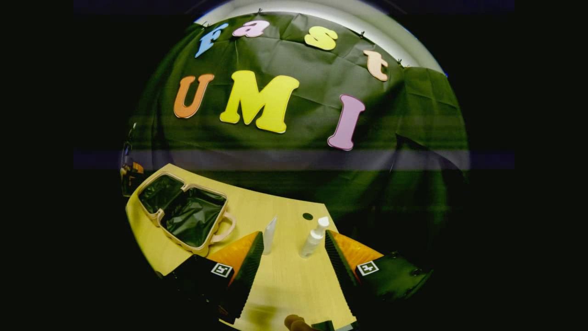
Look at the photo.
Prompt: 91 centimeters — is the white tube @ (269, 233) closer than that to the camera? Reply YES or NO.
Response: YES

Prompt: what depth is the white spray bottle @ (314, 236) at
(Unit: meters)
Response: around 0.413 meters

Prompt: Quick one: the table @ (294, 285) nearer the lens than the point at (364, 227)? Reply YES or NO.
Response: YES

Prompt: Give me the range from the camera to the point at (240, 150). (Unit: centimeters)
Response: around 73.8 centimeters

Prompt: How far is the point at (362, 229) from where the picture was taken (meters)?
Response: around 1.068 meters

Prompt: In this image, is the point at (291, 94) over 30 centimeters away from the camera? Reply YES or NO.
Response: YES

